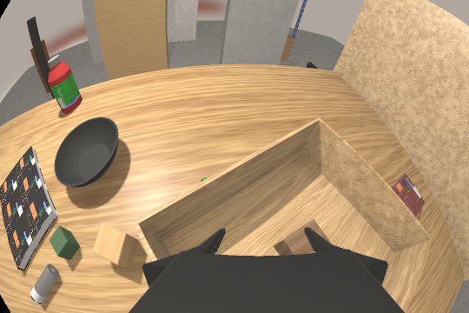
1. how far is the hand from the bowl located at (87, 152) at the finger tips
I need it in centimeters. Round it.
29 centimeters away.
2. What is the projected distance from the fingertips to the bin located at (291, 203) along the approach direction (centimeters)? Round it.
10 centimeters more.
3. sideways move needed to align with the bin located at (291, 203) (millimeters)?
Something like 35 millimeters to the right.
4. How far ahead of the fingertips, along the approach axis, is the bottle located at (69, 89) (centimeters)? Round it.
8 centimeters in the pointing direction.
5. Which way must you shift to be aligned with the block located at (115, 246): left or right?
Confirmed: left.
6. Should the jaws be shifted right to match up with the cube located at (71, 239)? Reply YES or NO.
NO
